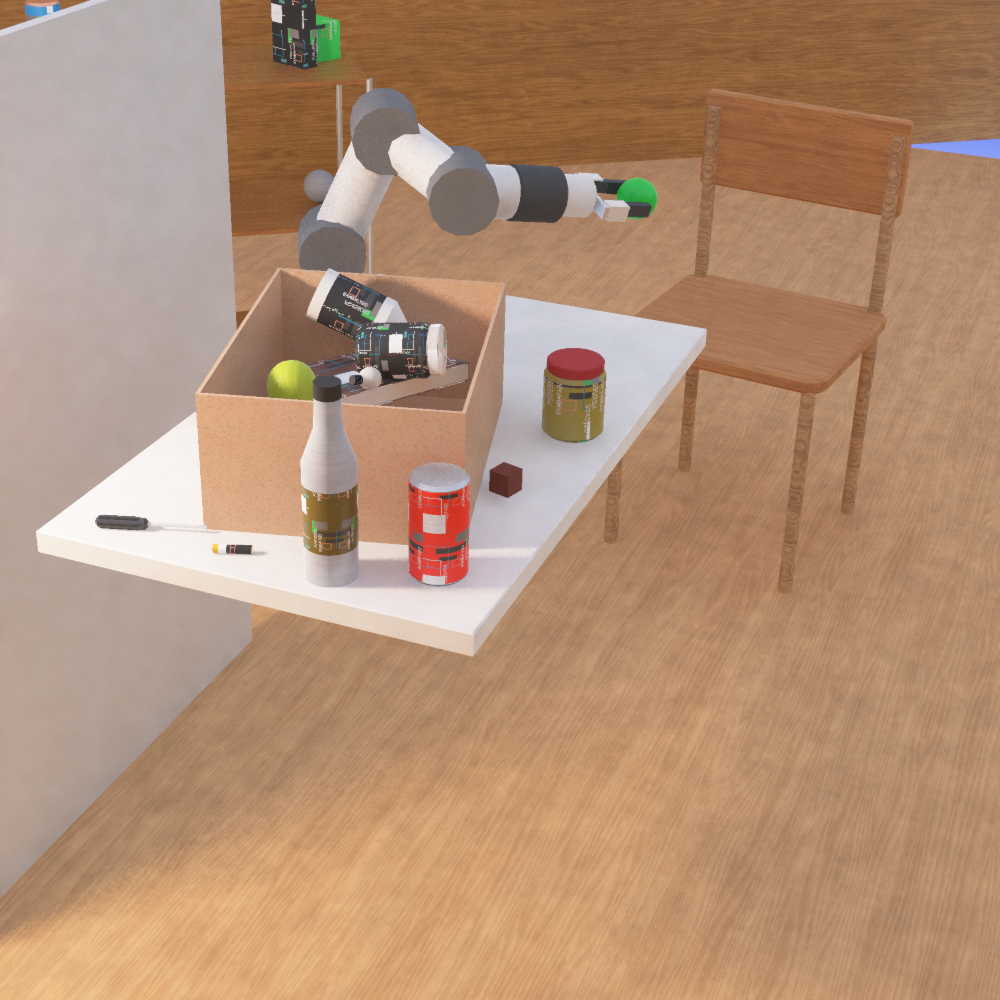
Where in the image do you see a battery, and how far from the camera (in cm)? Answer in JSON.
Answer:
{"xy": [232, 549], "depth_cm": 188.9}

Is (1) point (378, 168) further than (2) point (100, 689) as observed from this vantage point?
No

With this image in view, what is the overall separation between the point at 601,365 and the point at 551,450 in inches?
4.89

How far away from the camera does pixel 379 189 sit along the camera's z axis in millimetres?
2255

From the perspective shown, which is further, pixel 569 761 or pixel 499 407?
pixel 569 761

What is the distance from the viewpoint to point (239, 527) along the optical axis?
193.7 cm

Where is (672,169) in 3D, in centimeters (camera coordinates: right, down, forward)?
(58.8, -112.7, 578.3)

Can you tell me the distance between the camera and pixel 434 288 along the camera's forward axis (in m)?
2.20

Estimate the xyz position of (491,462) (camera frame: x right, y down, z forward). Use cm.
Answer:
(-1.1, -4.7, 211.1)

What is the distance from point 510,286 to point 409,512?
301.0 centimetres

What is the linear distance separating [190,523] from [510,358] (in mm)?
623

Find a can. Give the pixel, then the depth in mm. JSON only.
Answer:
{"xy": [438, 523], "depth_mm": 1804}

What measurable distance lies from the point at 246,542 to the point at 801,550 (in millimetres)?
1811

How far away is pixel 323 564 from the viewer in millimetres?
1823

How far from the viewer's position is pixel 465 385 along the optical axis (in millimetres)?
2258

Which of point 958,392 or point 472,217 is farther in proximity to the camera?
point 958,392

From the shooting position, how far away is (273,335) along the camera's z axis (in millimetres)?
2199

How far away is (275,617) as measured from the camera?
320.6cm

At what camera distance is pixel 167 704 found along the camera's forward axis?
9.436 feet
